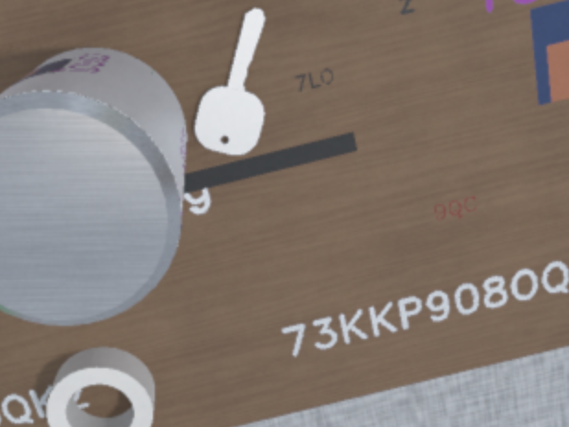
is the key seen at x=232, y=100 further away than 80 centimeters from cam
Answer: No.
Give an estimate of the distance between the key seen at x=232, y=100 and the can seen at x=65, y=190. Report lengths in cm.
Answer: 11.9 centimeters.
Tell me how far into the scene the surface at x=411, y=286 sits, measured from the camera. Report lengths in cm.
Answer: 35.8 centimeters.
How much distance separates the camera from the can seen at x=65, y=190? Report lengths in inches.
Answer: 8.3 inches.
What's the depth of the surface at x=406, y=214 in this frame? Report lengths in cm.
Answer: 34.6 centimeters.
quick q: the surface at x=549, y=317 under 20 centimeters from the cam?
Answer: No.
